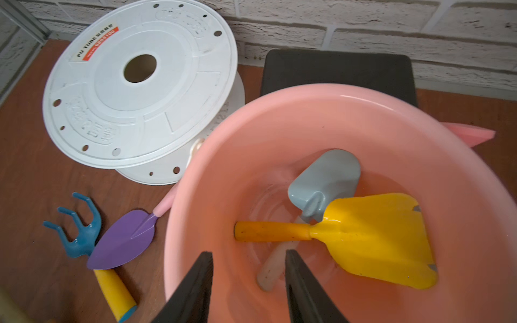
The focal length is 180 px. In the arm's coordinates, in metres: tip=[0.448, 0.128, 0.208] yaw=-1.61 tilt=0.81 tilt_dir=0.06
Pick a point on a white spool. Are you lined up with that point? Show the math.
White spool: pixel (142, 76)
Spot straight below the gripper: (260, 245)
Gap right in the picture ≈ -0.187 m
Gap up in the picture ≈ 0.229 m
Picture right, in the arm's axes = (cos(yaw), sin(yaw)) = (cos(-1.61), sin(-1.61)) = (-0.039, -0.999)
Picture up, in the arm's axes = (-sin(yaw), cos(yaw)) = (0.999, -0.039)
Move = gap right × picture right + gap up × picture up = -0.187 × (-0.039, -0.999) + 0.229 × (0.999, -0.039) = (0.236, 0.178) m
Goal = tip + move = (0.448, 0.128) + (0.236, 0.178) = (0.684, 0.306) m
Distance to move = √(0.236² + 0.178²) = 0.296 m
Lined up (within 0.02 m)? 0.296 ≥ 0.02, so no
